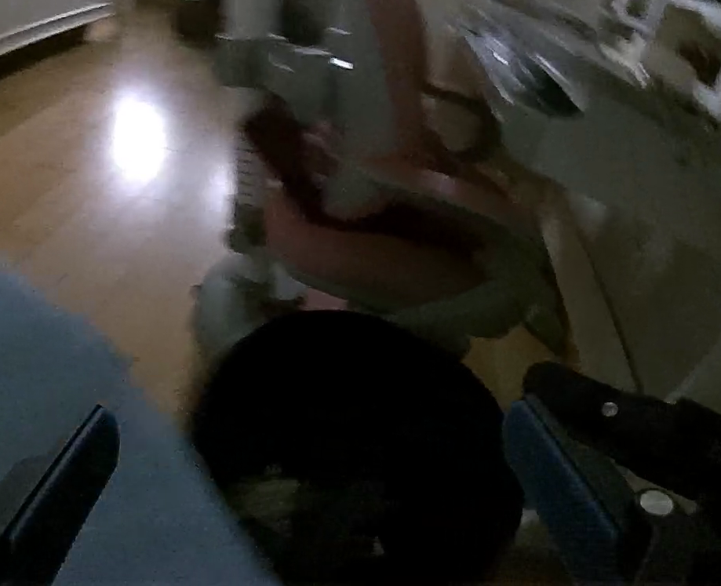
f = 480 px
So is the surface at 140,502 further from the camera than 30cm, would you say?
No
